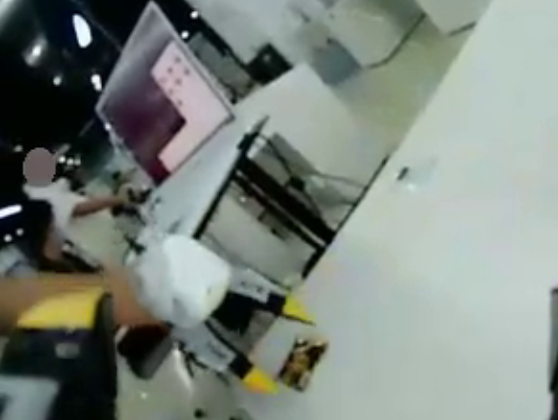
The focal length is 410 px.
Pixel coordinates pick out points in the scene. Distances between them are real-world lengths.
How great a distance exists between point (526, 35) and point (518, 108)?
0.185 m

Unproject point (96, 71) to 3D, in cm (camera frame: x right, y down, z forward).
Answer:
(-237.3, -161.1, 453.6)

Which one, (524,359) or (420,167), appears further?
(420,167)

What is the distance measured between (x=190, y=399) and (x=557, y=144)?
215.9cm

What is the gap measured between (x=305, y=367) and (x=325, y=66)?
426.2 cm

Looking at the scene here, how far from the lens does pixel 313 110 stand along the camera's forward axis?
6.673ft

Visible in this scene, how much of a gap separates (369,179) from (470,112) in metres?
1.715

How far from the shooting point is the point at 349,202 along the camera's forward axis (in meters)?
2.177

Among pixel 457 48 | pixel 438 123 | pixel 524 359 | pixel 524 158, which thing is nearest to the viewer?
pixel 524 359

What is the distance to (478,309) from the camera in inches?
11.75

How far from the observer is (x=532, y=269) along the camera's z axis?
0.905 ft

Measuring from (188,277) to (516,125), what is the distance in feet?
1.255

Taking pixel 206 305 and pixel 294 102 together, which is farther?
pixel 294 102

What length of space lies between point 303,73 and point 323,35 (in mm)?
2430

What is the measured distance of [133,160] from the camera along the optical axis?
807 mm

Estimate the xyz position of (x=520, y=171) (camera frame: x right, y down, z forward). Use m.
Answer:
(0.242, -0.029, 0.353)

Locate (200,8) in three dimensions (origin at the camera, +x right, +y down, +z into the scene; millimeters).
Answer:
(-1049, -2446, 4502)

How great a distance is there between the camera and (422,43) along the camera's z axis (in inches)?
120.93

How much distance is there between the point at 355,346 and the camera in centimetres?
39.0

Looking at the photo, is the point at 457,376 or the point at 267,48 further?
the point at 267,48

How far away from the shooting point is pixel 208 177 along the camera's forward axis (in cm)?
56.7

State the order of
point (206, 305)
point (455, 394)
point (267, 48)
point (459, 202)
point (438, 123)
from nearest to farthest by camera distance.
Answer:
1. point (455, 394)
2. point (206, 305)
3. point (459, 202)
4. point (438, 123)
5. point (267, 48)

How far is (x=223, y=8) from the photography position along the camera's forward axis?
423.6cm
